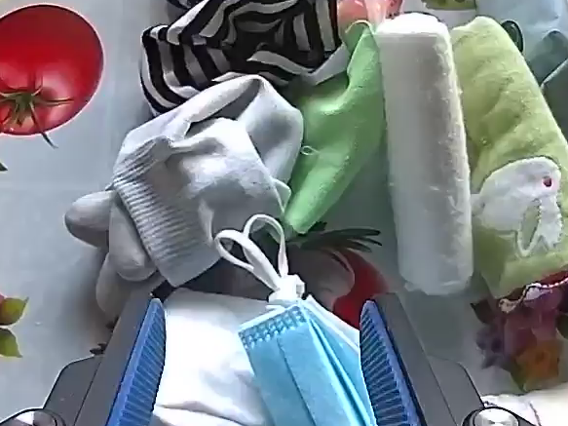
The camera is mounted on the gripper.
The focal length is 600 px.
Work out which of the pale-blue pleated face mask and the black-and-white striped cloth is closer to the camera. Answer in JSON. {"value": "pale-blue pleated face mask"}
Is the white towel at x=426, y=139 more than 1 centimeter in width? Answer in JSON. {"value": true}
Estimate depth: the white towel at x=426, y=139. [centimeters] Answer in JSON. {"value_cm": 20.3}
